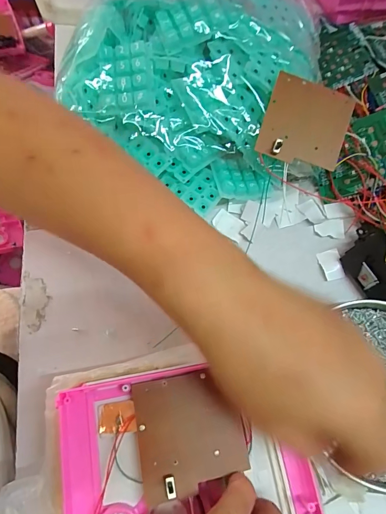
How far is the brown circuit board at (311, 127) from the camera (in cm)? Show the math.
Opposite edges: (313, 82), (287, 163)
Actual span ~ 7.4 cm
Span in the image = sqrt((313 - 287)**2 + (163 - 82)**2) = 85 px
Focal length ~ 340 px
Depth = focal length * actual span / span in the image = 340 * 7.4 / 85 = 29.6 cm
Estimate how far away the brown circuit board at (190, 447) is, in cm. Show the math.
Opposite edges: (164, 377), (191, 496)
Actual span ~ 8.4 cm
Span in the image = sqrt((191 - 164)**2 + (496 - 377)**2) = 122 px
Depth = focal length * actual span / span in the image = 340 * 8.4 / 122 = 23.4 cm
